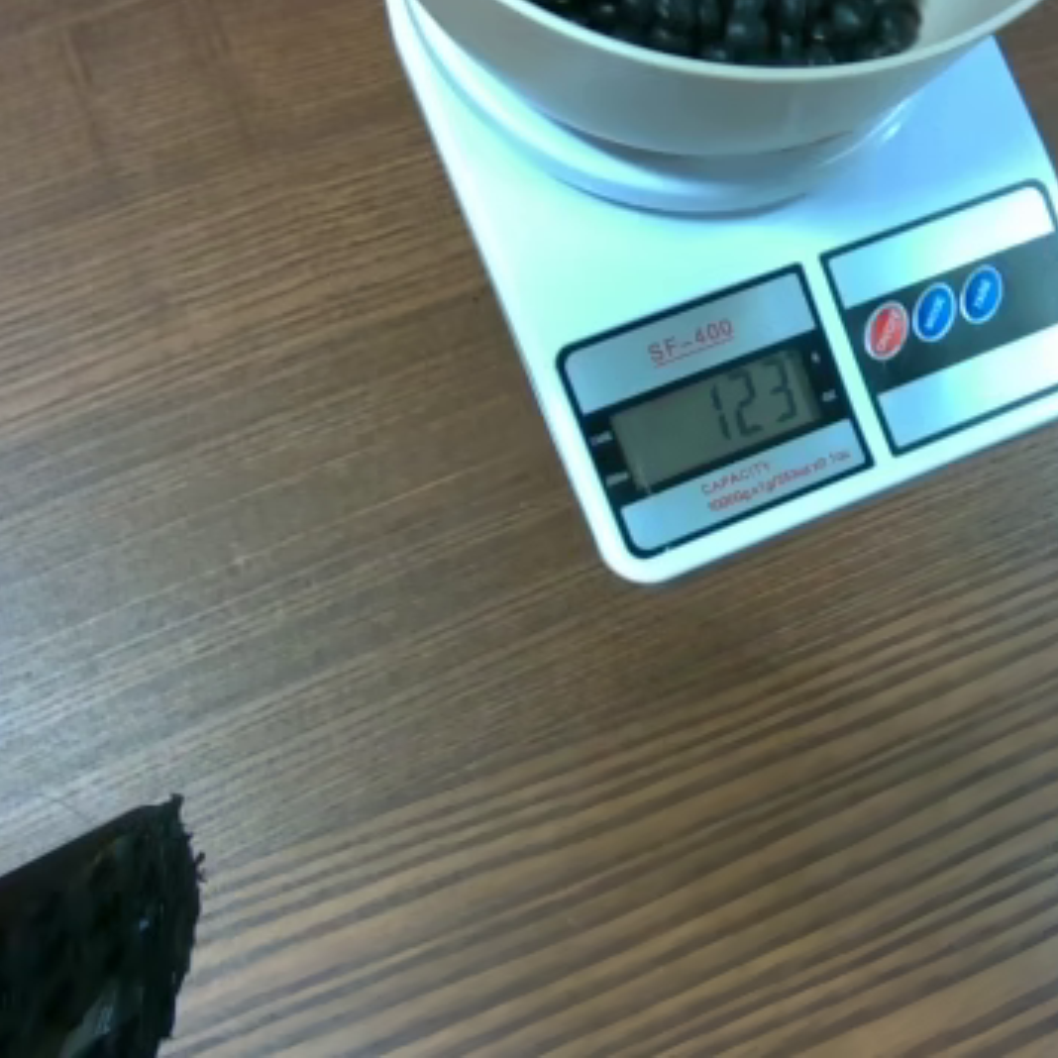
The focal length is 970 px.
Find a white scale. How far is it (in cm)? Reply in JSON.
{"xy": [803, 316], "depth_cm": 24.6}
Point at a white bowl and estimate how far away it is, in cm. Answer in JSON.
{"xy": [652, 102], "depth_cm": 17.6}
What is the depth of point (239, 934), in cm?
23.1
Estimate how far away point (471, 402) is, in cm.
25.3
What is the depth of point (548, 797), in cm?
24.4
